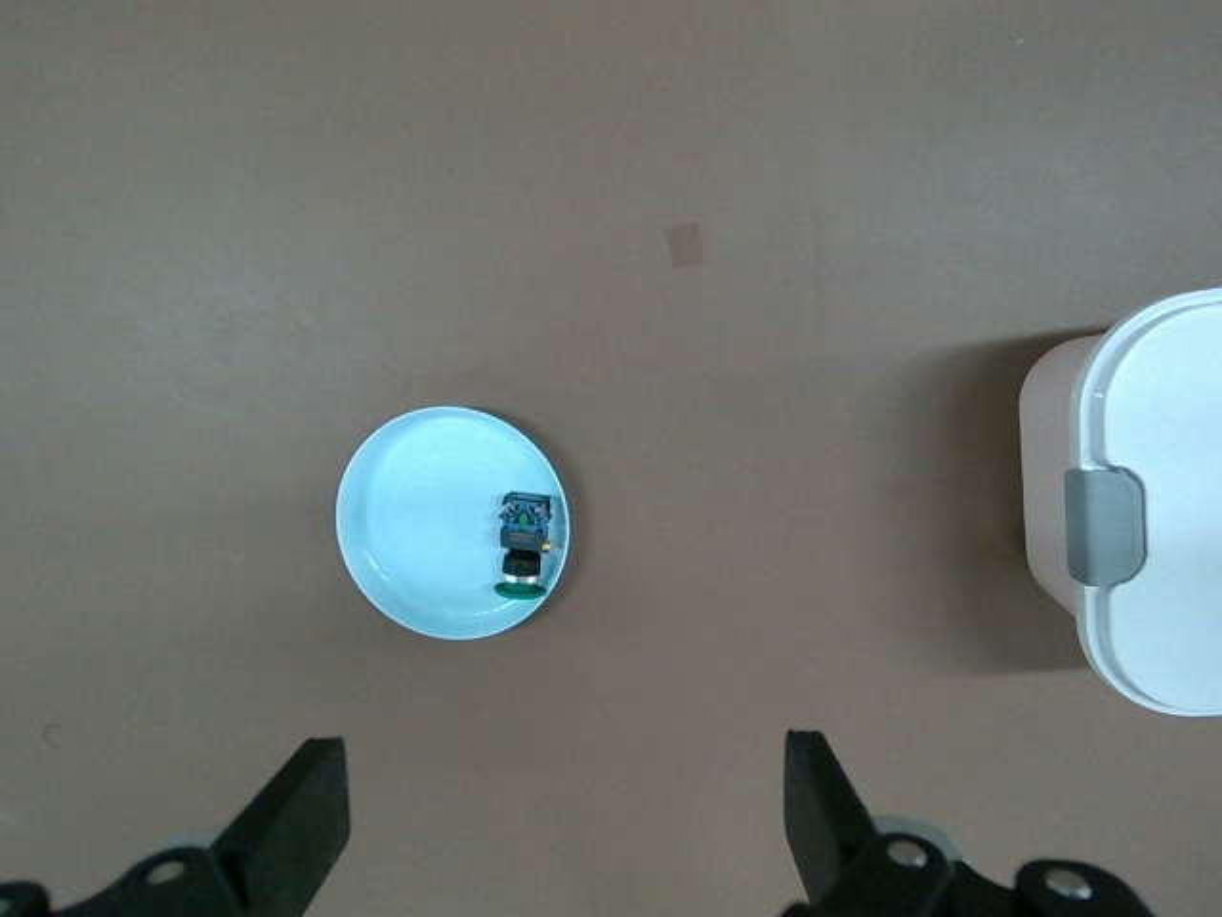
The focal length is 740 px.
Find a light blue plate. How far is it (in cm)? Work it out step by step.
Location: (411, 535)
Edges: (337, 523), (569, 523)
Apparent span = 569 − 337 = 232 px
Real span ≈ 18.6 cm
Distance = focal length × real span / apparent span = 740 × 18.6 / 232 = 59.3 cm
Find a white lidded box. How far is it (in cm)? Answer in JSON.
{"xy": [1165, 383], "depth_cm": 38.4}
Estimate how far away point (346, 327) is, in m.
0.57
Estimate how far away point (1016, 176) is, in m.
0.52
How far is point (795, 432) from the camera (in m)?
0.56
